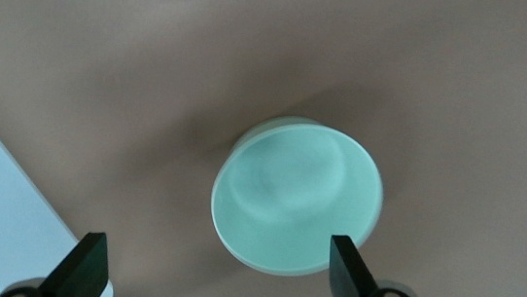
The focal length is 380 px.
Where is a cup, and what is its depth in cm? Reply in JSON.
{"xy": [296, 184], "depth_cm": 31.5}
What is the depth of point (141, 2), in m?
0.257
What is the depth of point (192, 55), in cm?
27.2
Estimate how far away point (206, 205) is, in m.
0.316
